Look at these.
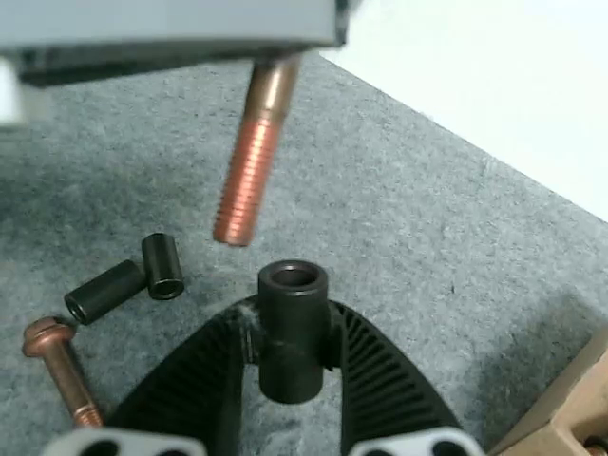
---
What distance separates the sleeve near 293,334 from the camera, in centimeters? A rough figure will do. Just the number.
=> 11
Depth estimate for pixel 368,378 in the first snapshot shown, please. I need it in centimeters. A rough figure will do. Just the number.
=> 9
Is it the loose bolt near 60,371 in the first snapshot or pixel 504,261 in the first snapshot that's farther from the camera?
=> pixel 504,261 in the first snapshot
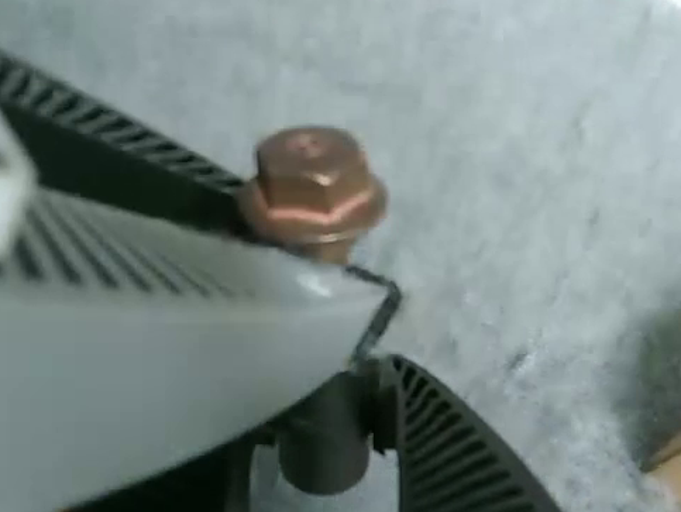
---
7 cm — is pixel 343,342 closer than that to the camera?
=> No.
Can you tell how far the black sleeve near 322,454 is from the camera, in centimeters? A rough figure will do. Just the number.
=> 11
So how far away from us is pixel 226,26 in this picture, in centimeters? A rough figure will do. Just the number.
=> 31
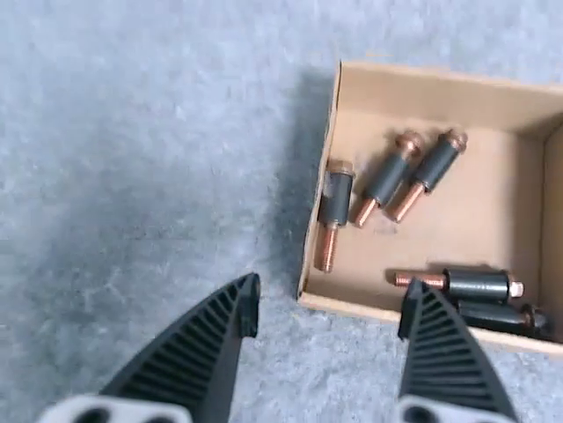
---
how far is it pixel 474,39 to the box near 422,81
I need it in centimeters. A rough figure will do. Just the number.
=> 10
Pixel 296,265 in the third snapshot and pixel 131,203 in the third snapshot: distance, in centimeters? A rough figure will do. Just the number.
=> 13
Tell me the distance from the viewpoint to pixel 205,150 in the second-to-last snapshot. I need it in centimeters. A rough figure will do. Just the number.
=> 26
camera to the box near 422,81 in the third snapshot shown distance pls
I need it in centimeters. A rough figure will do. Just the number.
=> 24
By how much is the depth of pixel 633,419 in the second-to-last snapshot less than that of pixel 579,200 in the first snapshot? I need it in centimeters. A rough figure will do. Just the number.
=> 20
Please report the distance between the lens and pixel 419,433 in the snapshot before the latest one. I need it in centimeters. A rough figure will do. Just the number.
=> 10
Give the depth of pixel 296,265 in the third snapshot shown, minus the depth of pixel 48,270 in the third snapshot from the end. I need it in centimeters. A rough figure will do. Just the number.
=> 5
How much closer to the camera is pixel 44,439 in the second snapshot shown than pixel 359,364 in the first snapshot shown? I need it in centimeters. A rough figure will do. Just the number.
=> 4
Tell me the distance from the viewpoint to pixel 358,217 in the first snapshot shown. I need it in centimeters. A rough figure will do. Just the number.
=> 32
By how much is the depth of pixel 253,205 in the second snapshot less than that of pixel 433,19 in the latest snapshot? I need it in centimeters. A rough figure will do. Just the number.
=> 21
